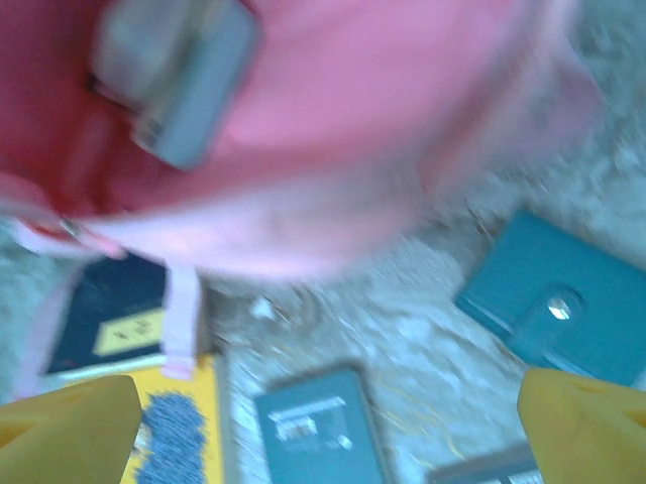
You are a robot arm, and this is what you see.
In a depth map coloured red for near and blue for far, would the dark blue book at x=111, y=333 be bluer than the teal wallet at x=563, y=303?
=> Yes
Sliding the dark blue book at x=111, y=333 toward the teal wallet? Push it right or left, as the camera sees it?
=> Right
If the dark blue book at x=111, y=333 tows the teal book at x=319, y=436 behind it, which way is the pair heading in the image, right or left?
=> Left
Suppose a coordinate system puts the teal book at x=319, y=436 at a higher x than the teal wallet. Toward which image side, right or left, does x increase?
=> Left
If the dark blue book at x=111, y=333 were perfectly sharp in this shot, would any blur on the teal wallet come from it being in front of the focus or behind the focus?
=> In front of the focus
In top-left-origin pixel coordinates, would checking whether the y of the teal book at x=319, y=436 exceeds the y of the teal wallet return true?
=> Yes
